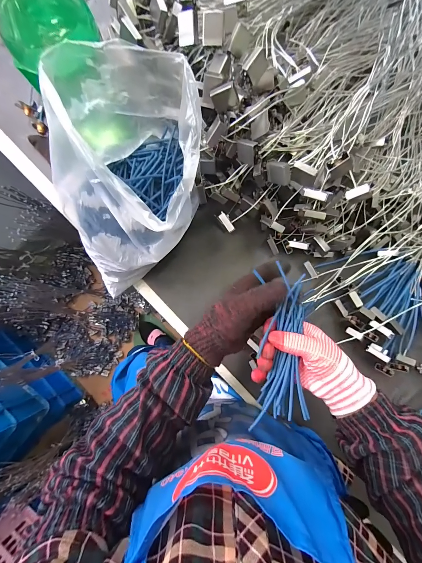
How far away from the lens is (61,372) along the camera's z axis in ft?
3.637

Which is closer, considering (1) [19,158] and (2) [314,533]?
(2) [314,533]

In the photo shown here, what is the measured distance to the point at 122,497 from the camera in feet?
0.854

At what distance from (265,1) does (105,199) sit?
0.437 m

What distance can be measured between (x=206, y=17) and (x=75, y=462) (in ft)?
1.751

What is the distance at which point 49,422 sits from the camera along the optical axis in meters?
1.008

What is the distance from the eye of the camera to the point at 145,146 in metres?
0.392

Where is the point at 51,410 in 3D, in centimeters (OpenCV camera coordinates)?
(-65.0, 52.5, 101.2)

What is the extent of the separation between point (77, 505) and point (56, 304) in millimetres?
1142

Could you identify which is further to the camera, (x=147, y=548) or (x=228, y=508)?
(x=228, y=508)

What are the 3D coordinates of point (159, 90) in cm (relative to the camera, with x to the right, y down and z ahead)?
(-6.6, -24.1, 31.4)

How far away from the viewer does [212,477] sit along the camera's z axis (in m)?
0.209

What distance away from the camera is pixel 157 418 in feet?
0.947

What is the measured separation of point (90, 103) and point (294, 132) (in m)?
0.275

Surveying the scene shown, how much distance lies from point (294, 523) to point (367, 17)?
2.751ft

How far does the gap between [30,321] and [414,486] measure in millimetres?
1343

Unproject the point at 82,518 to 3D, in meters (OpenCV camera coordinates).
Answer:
(-0.120, 0.219, 0.231)

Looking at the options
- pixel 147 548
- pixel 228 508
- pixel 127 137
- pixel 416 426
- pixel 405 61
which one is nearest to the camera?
pixel 147 548

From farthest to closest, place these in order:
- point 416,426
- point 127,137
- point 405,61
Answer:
point 405,61 → point 127,137 → point 416,426

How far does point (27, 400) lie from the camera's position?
80.5 centimetres

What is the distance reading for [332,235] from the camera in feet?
1.506

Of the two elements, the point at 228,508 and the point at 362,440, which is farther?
the point at 362,440

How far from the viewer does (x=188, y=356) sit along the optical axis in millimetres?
307
